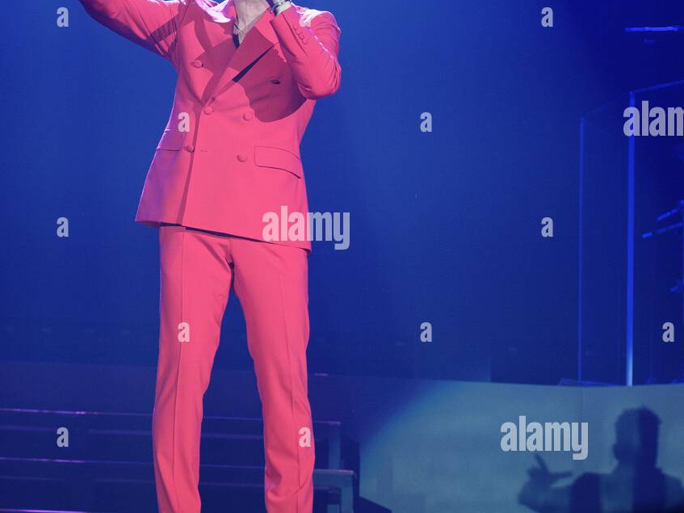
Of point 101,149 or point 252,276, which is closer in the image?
point 252,276

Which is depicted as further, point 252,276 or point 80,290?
point 80,290

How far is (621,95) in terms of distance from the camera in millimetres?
9991

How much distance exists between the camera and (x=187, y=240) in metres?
6.78

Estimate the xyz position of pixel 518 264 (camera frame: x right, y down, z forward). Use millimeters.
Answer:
(789, 36, 10584)

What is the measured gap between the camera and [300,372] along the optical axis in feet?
22.6

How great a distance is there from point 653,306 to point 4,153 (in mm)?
3161

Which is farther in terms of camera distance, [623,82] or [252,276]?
[623,82]

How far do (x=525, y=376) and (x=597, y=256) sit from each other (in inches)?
53.4

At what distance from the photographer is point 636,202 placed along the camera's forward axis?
33.4ft

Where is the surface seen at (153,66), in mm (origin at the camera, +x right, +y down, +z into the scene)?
(-926, -930, 11546)

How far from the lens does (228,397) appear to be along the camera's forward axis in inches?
404

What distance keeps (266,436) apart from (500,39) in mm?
3674

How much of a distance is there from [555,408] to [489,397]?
0.88 ft

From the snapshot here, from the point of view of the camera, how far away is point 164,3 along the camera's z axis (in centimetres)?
716

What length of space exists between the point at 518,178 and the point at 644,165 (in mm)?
642

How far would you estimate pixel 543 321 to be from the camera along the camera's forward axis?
11.1m

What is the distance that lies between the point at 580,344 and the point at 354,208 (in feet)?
5.49

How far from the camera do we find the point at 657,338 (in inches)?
434

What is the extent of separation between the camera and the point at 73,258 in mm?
11232

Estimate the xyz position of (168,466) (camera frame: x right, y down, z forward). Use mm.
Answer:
(-490, 592, 6639)
